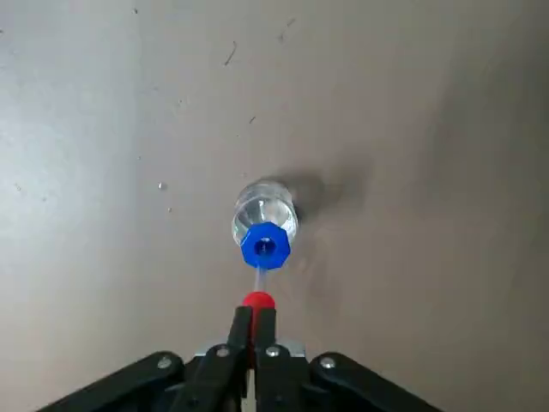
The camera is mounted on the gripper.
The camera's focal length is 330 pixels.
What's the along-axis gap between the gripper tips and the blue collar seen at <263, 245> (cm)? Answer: 9.4 centimeters
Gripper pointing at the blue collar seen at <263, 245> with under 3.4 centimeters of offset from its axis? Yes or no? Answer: yes
